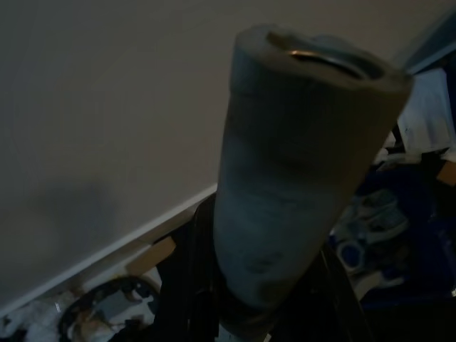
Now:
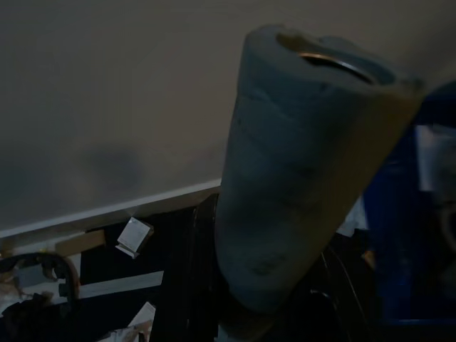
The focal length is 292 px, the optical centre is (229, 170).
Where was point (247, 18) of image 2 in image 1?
out of view
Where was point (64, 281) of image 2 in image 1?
[151, 298]
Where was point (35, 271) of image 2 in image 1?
[117, 298]
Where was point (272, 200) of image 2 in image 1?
on the gripper
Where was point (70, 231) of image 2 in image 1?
[137, 248]
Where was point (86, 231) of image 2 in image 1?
[153, 243]
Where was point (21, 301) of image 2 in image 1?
[116, 331]
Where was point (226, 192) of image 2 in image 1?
on the gripper
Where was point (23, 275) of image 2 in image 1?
[106, 306]
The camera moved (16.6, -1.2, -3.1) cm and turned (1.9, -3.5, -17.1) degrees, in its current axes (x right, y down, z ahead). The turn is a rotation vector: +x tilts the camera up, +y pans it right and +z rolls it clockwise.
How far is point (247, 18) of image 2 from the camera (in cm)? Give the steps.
Same point in image 1: out of view, so can't triangulate
Depth ≈ 29.3 cm
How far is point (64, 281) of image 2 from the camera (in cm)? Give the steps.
Same point in image 1: (151, 298)
Lens distortion: small
Without the rotation = (151, 298) rotated by (-1.9, 3.5, 17.1) degrees = (133, 281)
Disparity in x = 133 - 64 = 69 px
Pixels from centre = 133 - 229 = -96 px
Depth = (focal length × move right - pixels from centre × move ahead) / disparity = (292 × 16.6 - (-96) × (-3.1)) / 69 = (4847.2 - 297.6) / 69 = 4549.6 / 69 = 65.9 cm
